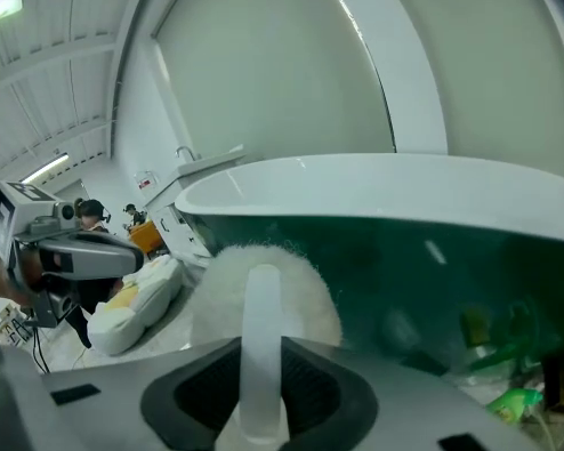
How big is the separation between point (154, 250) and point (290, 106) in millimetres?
2563

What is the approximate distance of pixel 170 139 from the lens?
1.35 meters

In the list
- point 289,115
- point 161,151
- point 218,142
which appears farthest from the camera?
point 161,151

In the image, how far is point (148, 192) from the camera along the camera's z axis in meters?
1.88

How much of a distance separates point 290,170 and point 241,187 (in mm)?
233

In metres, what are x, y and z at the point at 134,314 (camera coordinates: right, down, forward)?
(-0.794, 0.460, 0.661)

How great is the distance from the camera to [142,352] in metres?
0.62

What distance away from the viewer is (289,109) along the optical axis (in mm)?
900

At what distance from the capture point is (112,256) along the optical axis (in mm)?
109

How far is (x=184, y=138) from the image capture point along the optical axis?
1336mm

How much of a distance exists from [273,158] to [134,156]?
251.1 cm

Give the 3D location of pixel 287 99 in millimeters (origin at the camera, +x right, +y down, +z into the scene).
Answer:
(38, -702, 877)

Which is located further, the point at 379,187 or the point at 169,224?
the point at 169,224

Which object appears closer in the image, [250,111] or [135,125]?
[250,111]

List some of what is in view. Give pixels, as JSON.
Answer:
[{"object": "pale handle", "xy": [264, 319]}]

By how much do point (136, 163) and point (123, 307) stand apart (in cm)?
244.9

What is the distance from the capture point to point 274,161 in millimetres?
771

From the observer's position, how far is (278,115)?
950mm
